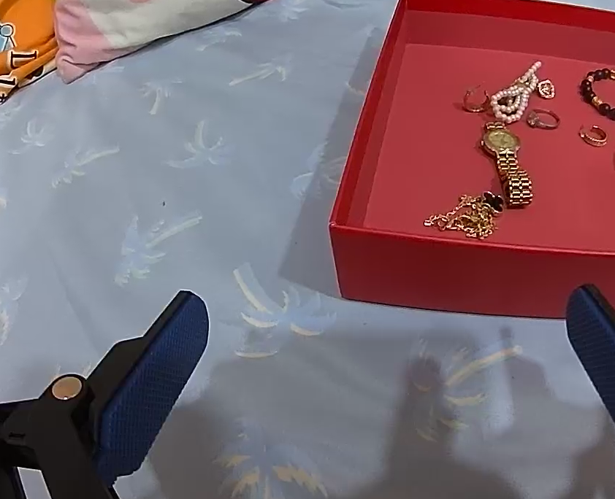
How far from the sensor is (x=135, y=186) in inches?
10.16

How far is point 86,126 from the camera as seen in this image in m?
0.308

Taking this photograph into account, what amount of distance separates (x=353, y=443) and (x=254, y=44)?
1.042ft

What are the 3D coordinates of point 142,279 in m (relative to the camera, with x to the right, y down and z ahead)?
(-0.083, 0.017, 0.216)

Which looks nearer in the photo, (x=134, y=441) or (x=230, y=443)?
(x=134, y=441)

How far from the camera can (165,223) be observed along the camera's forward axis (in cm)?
23.6

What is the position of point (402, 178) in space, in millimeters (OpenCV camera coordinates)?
(51, -38, 235)

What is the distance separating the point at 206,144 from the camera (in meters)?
0.274

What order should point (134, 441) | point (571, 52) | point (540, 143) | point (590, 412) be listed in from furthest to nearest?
point (571, 52), point (540, 143), point (590, 412), point (134, 441)

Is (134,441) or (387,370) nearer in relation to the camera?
(134,441)

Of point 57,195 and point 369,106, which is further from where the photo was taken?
point 57,195

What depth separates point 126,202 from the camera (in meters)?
0.251

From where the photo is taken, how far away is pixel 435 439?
0.503ft

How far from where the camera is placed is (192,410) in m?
0.173

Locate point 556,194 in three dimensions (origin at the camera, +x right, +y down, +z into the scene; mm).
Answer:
(133, -26, 214)

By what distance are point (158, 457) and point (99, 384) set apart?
4.11 inches

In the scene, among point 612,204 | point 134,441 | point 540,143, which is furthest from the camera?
point 540,143

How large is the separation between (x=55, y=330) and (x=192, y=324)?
0.141 m

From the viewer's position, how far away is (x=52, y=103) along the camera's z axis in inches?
13.39

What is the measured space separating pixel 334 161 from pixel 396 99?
70mm

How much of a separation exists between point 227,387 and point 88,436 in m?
0.112

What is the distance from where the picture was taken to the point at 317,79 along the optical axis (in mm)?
304

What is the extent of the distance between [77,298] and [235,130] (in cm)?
14.4
